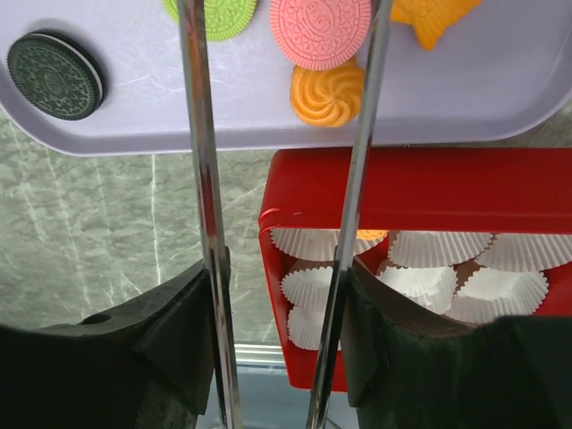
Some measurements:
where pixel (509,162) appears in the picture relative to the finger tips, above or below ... above
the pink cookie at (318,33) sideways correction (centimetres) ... right: 1.6
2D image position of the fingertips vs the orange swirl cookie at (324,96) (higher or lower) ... lower
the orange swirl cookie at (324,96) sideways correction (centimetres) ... right: 2.1
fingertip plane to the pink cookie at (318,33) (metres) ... 0.079
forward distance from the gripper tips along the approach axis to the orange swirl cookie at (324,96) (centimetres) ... 7.7
